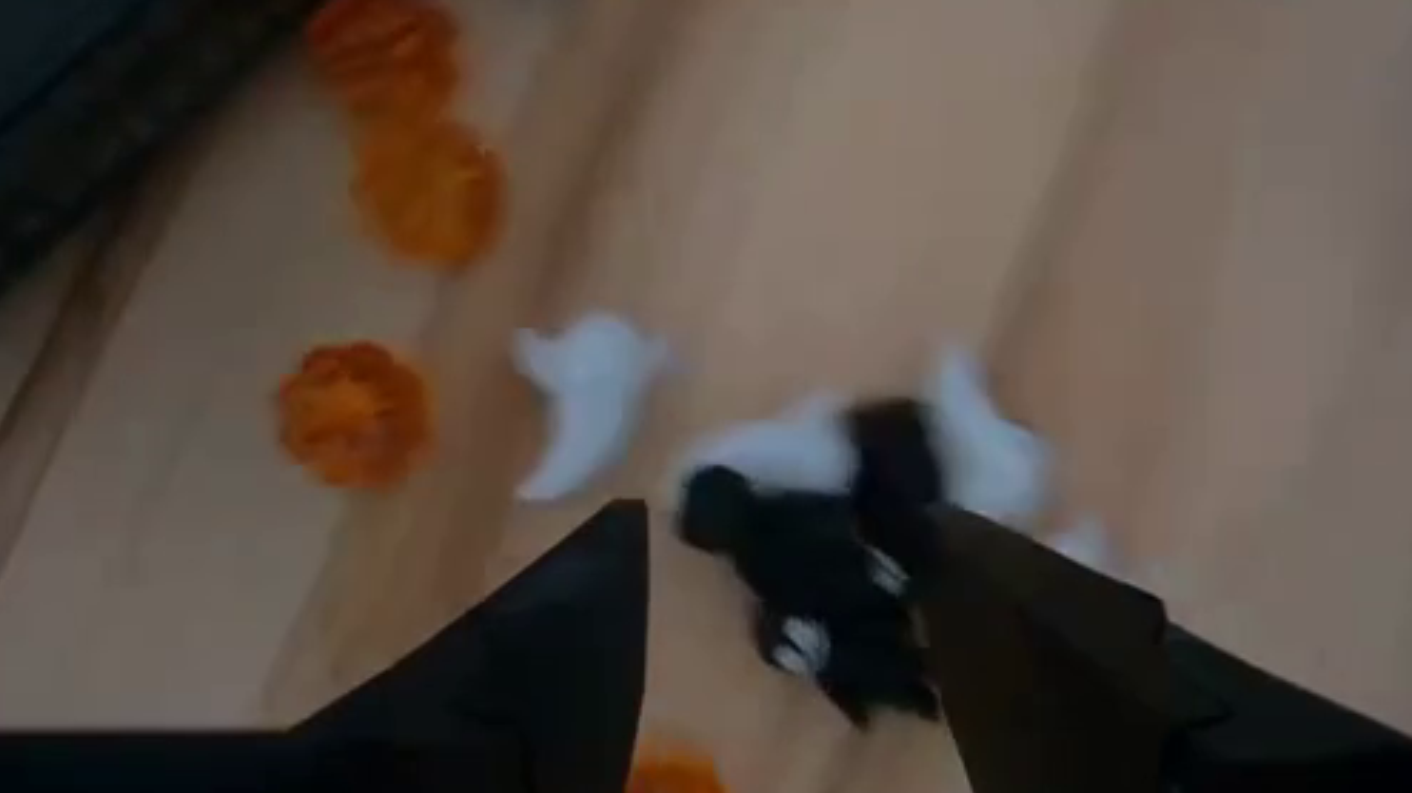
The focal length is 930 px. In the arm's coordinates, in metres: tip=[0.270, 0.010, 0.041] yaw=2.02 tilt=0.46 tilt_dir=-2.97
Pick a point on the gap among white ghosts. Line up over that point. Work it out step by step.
Gap among white ghosts: at (660, 454)
Spot straight below the gripper: (753, 535)
Error right in the picture ≈ -0.015 m
Error up in the picture ≈ 0.013 m
Picture right, in the arm's axes = (cos(yaw), sin(yaw)) = (cos(2.02), sin(2.02)) = (-0.434, 0.901)
Picture up, in the arm's axes = (-sin(yaw), cos(yaw)) = (-0.901, -0.434)
Move = error right * picture right + error up * picture up = -0.015 * (-0.434, 0.901) + 0.013 * (-0.901, -0.434) = (-0.005, -0.019) m
New position = tip + move = (0.270, 0.010) + (-0.005, -0.019) = (0.265, -0.009) m
Distance to move = sqrt((-0.005)^2 + (-0.019)^2) = 0.01965 m
Lined up before the move (within 0.02 m)? 0.01965 < 0.02, so yes
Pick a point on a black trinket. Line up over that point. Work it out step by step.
Black trinket: at (820, 583)
Spot straight below the gripper: (753, 535)
Error right in the picture ≈ 0.010 m
Error up in the picture ≈ -0.008 m
Picture right, in the arm's axes = (cos(yaw), sin(yaw)) = (cos(2.02), sin(2.02)) = (-0.434, 0.901)
Picture up, in the arm's axes = (-sin(yaw), cos(yaw)) = (-0.901, -0.434)
Move = error right * picture right + error up * picture up = 0.010 * (-0.434, 0.901) + (-0.008) * (-0.901, -0.434) = (0.003, 0.012) m
New position = tip + move = (0.270, 0.010) + (0.003, 0.012) = (0.273, 0.022) m
Distance to move = sqrt(0.003^2 + 0.012^2) = 0.012 m
Lined up before the move (within 0.02 m)? 0.012 < 0.02, so yes
